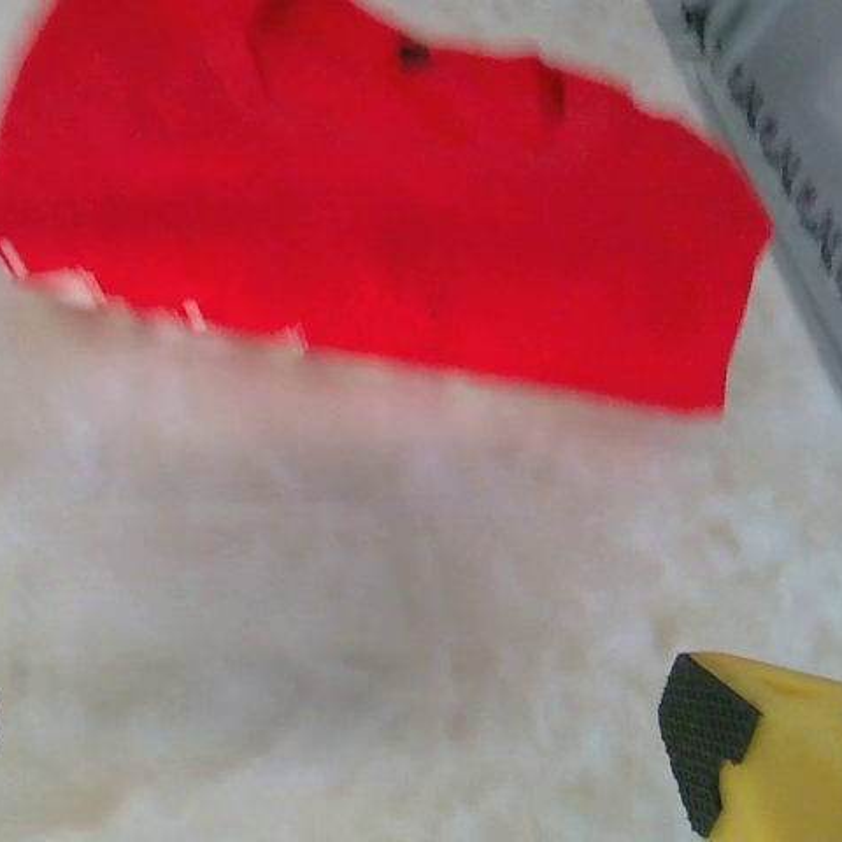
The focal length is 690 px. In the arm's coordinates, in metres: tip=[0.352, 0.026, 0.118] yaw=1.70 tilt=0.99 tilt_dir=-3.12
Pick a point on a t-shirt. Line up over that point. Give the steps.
T-shirt: pixel (379, 228)
Where the gripper would land: (266, 760)
Error right in the picture ≈ 0.030 m
Error up in the picture ≈ 0.158 m
Picture right, in the arm's axes = (cos(yaw), sin(yaw)) = (cos(1.70), sin(1.70)) = (-0.129, 0.992)
Picture up, in the arm's axes = (-sin(yaw), cos(yaw)) = (-0.992, -0.129)
Move = error right * picture right + error up * picture up = 0.030 * (-0.129, 0.992) + 0.158 * (-0.992, -0.129) = (-0.161, 0.009) m
Target = tip + move = (0.352, 0.026) + (-0.161, 0.009) = (0.191, 0.035) m
Distance to move = sqrt((-0.161)^2 + 0.009^2) = 0.161 m
Lined up already (within 0.02 m)? 0.161 >= 0.02, so no
